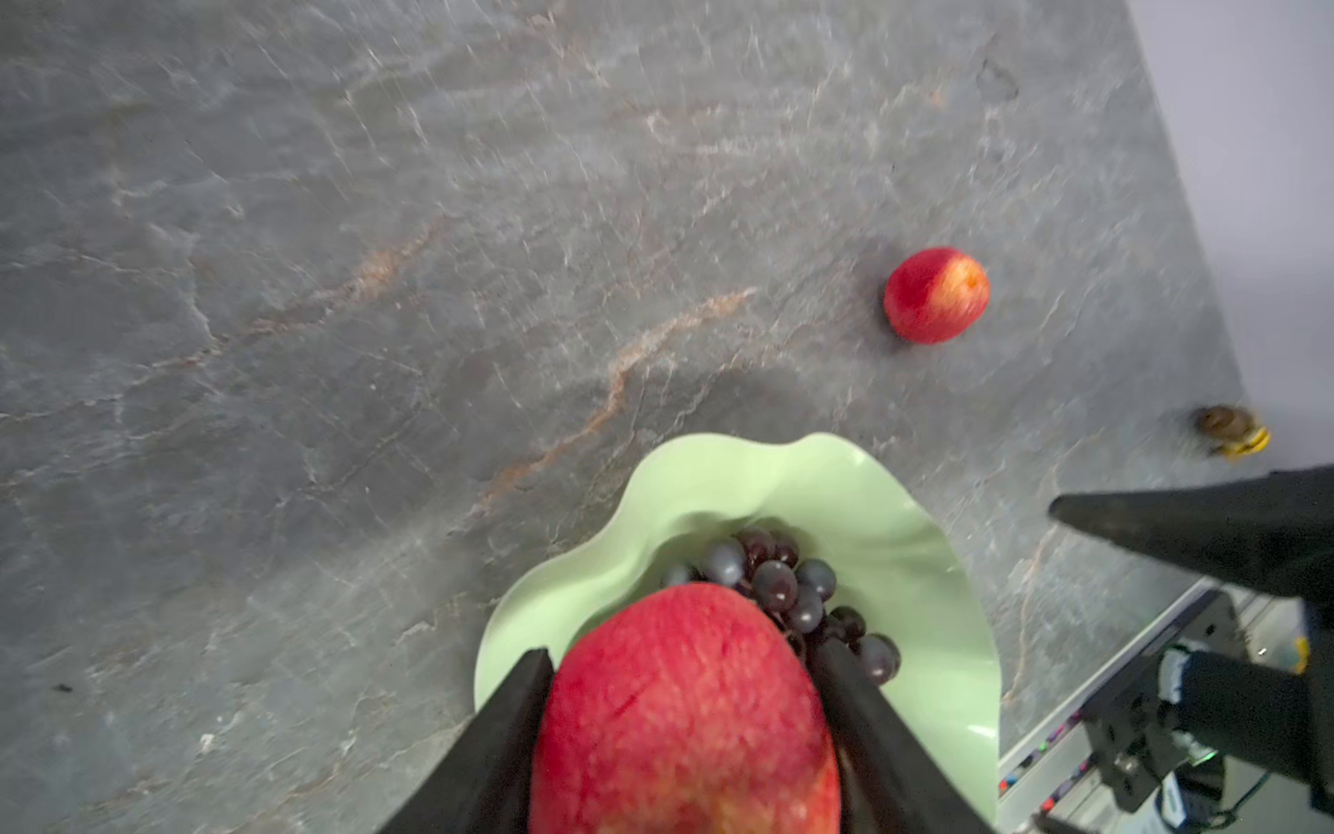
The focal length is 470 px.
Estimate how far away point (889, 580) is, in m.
0.227
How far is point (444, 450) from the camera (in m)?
0.203
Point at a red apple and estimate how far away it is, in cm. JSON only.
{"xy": [686, 714], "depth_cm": 7.2}
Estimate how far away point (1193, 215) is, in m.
0.451
